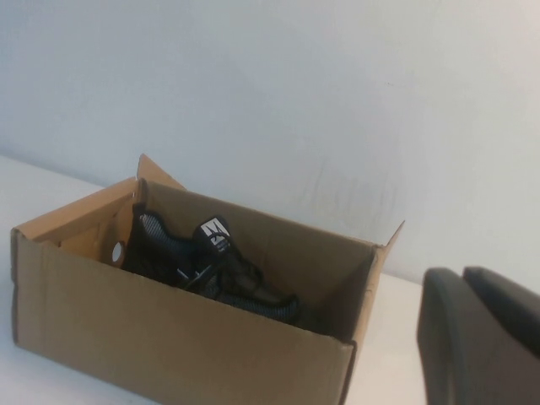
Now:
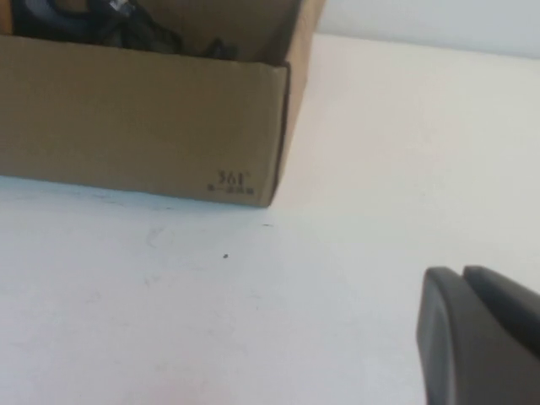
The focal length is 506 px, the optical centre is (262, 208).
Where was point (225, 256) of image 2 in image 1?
out of view
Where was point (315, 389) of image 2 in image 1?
out of view
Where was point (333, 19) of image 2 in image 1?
[397, 267]
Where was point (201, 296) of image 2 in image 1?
out of view
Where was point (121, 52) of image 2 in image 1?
[217, 305]
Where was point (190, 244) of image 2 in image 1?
out of view
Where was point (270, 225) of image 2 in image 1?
out of view
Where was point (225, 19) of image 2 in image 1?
[303, 264]
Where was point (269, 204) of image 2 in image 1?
out of view
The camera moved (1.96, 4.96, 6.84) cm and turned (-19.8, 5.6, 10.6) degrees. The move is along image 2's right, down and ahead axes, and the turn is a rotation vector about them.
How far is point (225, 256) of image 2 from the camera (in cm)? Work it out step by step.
In image 1: out of view, so can't triangulate
Estimated depth ≈ 36.1 cm
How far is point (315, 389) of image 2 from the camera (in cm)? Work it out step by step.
In image 1: out of view, so can't triangulate
Estimated depth ≈ 28.3 cm
